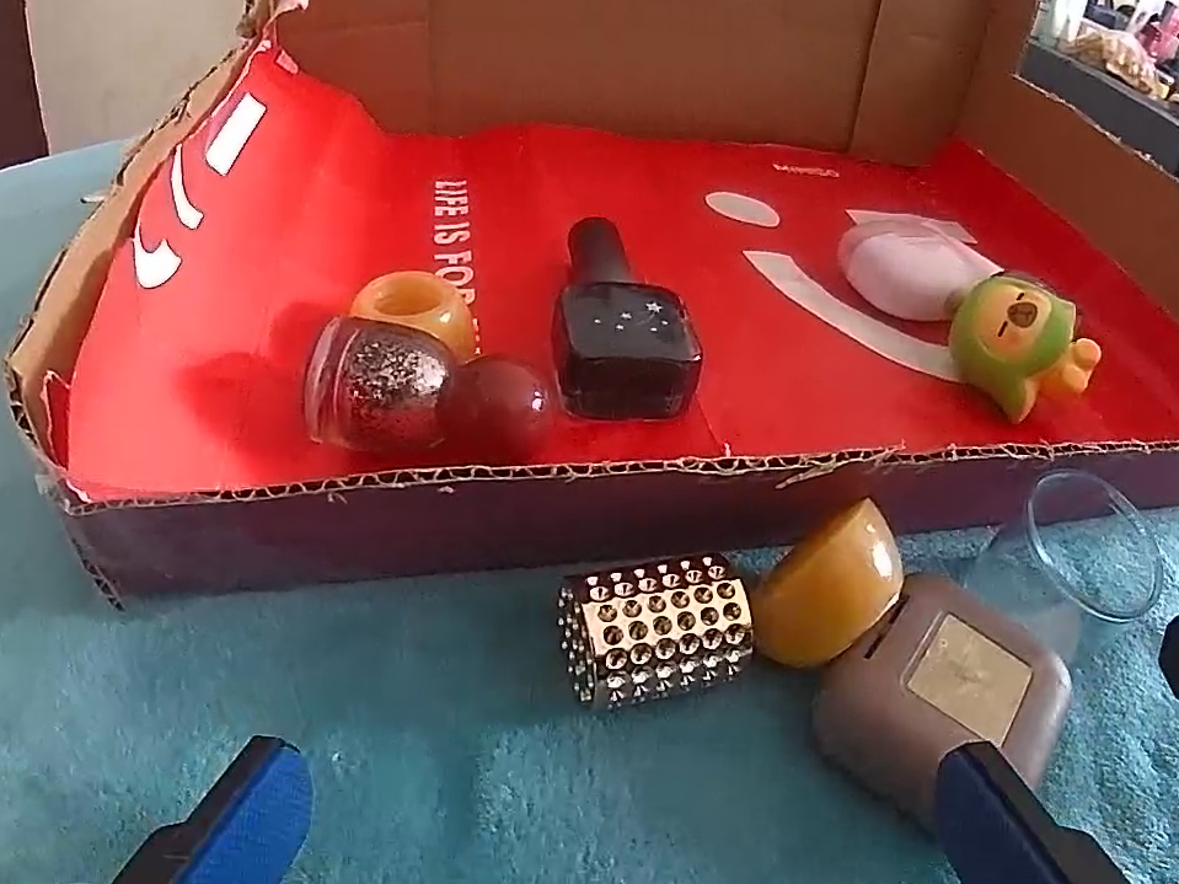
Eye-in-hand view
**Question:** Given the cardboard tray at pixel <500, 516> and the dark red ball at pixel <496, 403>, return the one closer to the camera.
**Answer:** the cardboard tray

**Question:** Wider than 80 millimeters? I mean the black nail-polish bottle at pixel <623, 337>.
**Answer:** no

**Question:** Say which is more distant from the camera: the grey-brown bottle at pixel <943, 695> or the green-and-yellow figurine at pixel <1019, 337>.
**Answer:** the green-and-yellow figurine

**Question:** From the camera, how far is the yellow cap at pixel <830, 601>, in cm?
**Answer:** 13.2 centimeters

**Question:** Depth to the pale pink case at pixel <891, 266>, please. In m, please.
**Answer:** 0.233 meters

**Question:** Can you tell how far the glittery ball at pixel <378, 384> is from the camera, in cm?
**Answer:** 15.7 centimeters

